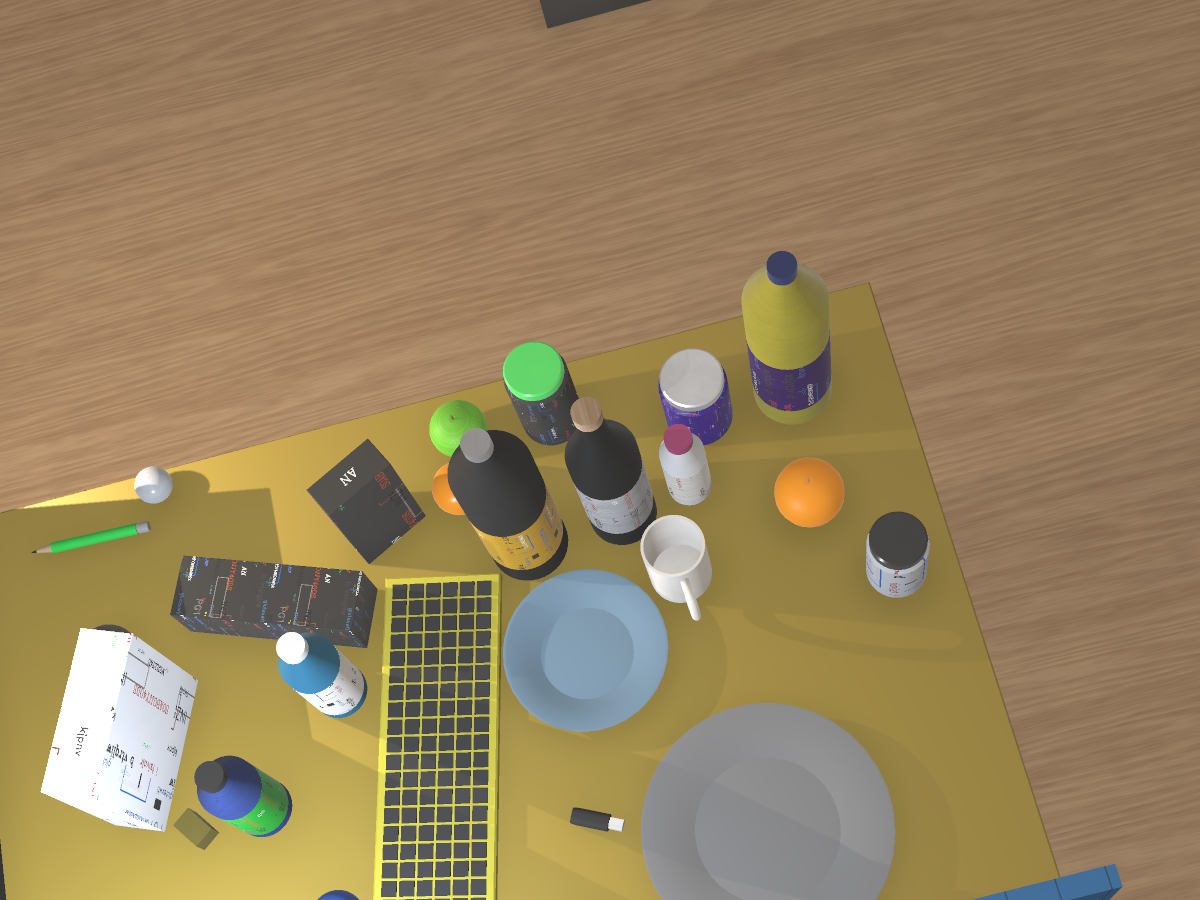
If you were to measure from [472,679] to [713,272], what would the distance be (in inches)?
41.39

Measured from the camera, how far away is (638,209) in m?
2.891

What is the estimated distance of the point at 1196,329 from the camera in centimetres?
269.7

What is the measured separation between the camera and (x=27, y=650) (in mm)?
2076

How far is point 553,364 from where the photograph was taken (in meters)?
1.958

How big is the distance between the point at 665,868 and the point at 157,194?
5.350 feet

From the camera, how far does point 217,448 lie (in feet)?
9.313

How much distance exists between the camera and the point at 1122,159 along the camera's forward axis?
281.2 cm

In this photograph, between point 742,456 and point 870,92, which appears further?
point 870,92

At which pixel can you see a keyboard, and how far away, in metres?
(439, 739), 1.958 metres

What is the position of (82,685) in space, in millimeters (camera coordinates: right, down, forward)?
(-520, 237, 1839)

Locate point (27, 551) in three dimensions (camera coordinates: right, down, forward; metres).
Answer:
(-0.664, 0.118, 2.120)

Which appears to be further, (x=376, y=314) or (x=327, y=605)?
(x=376, y=314)

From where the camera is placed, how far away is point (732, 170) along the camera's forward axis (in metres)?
2.894

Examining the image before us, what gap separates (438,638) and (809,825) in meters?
0.447

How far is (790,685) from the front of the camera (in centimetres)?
194.6

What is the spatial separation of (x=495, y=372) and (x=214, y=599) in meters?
0.914

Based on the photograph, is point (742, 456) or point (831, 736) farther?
point (742, 456)
